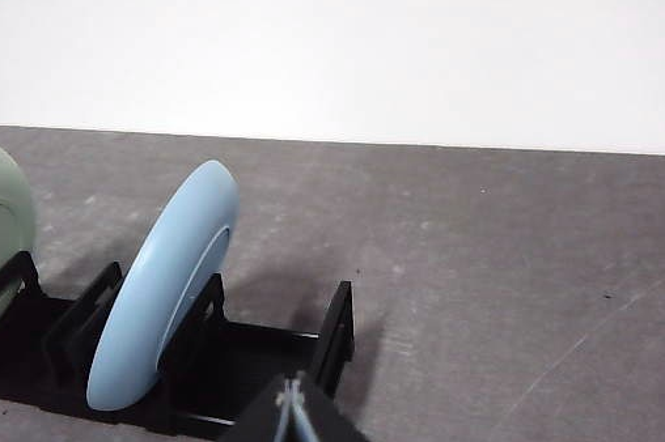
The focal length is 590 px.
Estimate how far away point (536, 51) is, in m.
0.696
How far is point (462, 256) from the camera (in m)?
0.592
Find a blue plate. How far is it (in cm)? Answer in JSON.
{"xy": [183, 249], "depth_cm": 35.4}
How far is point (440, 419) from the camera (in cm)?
44.0
